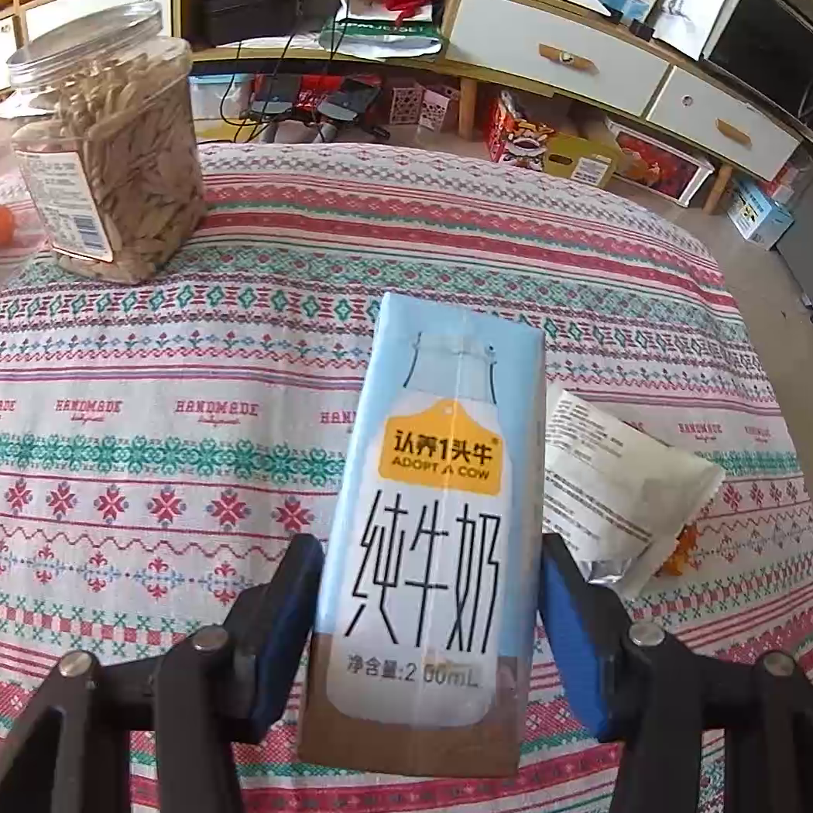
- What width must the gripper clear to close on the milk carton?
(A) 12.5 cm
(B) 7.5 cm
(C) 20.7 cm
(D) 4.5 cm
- D
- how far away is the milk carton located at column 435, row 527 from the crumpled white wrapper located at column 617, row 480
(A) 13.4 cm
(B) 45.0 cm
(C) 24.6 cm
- A
